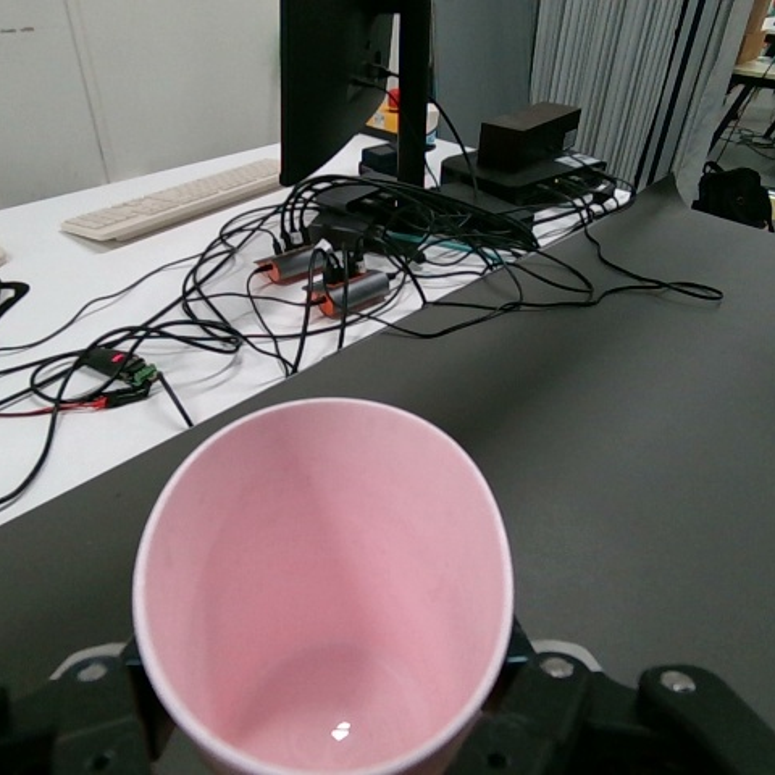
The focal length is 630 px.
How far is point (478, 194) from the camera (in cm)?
104.1
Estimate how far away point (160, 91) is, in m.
2.164
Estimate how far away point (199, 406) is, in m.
0.625
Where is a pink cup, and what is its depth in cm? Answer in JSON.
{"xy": [323, 572], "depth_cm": 15.8}
